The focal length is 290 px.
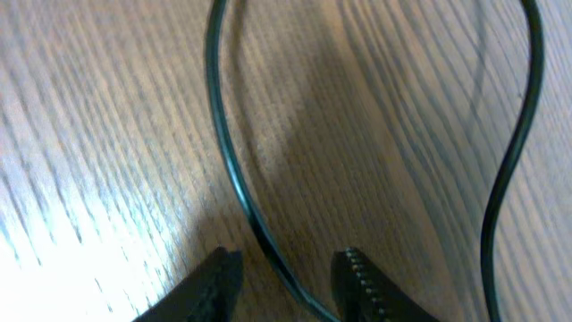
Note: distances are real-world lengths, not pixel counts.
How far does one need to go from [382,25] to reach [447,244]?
0.107 metres

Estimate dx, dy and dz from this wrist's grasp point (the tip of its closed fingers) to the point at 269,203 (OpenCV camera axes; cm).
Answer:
(-0.6, -1.7, 1.8)

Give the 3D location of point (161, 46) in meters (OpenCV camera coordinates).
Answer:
(-0.047, -0.043, 0.108)

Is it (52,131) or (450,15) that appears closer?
(52,131)

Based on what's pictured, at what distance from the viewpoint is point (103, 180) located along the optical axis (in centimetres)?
9.8

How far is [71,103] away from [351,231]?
114mm

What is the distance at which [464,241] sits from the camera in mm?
136

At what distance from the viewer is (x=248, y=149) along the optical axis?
0.113 metres

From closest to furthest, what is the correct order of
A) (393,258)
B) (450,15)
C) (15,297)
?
(15,297) < (393,258) < (450,15)

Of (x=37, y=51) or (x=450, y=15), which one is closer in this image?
(x=37, y=51)

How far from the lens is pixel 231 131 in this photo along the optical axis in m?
0.112

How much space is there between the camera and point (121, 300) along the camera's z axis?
3.78 inches

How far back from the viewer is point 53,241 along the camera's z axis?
92 mm

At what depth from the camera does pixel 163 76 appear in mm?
107

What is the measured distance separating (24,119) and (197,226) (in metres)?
0.066

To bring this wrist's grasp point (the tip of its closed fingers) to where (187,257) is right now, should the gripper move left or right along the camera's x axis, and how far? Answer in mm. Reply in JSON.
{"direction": "left", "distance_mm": 35}

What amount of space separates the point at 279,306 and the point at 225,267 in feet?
0.115

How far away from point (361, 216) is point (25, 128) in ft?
0.410

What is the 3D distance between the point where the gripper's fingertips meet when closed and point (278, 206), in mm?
25

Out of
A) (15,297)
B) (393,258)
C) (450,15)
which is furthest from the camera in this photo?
(450,15)

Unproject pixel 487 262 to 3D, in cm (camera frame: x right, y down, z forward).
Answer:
(9.4, 4.8, 13.5)

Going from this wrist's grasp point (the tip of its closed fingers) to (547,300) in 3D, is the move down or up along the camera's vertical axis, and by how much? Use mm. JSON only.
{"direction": "down", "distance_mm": 37}

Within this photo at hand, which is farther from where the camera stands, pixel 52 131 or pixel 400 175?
pixel 400 175

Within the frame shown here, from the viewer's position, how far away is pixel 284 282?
10.9 cm

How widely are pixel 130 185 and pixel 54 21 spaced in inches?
2.46

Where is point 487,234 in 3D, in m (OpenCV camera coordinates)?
(0.095, 0.035, 0.137)

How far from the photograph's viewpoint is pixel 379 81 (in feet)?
0.434
